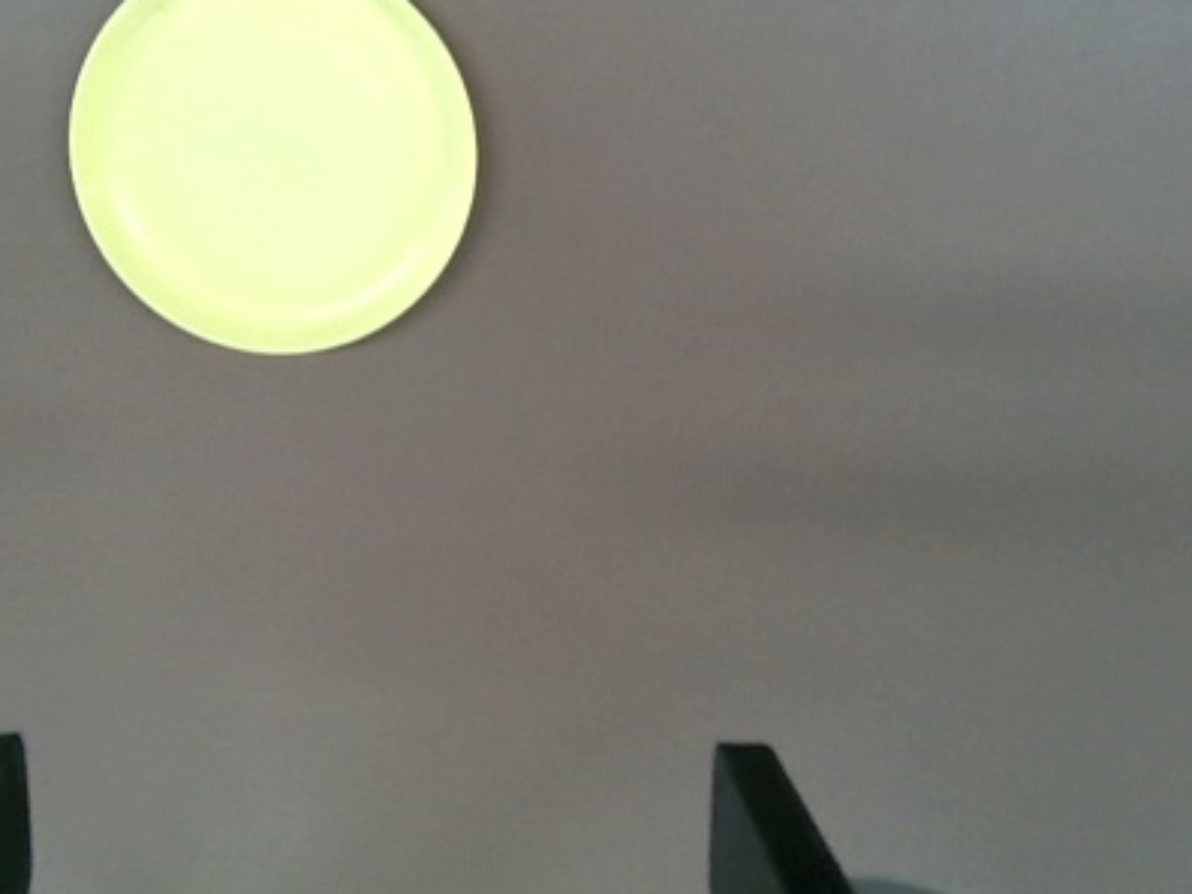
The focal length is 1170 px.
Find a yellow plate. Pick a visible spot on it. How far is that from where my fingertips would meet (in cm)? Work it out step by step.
Where the fingertips would meet: pixel (382, 771), depth ≈ 16.4 cm
Yellow plate: pixel (275, 139), depth ≈ 54.4 cm
Forward = object depth - fingertip depth = 54.4 - 16.4 = 38.0 cm
Right of the fingertips ≈ -7.5 cm
Down from the fingertips ≈ -15.7 cm
Straight-line distance = sqrt(forward^2 + right^2 + down^2) = sqrt(38.0^2 + (-7.5)^2 + (-15.7)^2) = 41.8 cm
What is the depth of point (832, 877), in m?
0.117
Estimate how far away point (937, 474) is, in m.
0.580
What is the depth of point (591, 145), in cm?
54.3
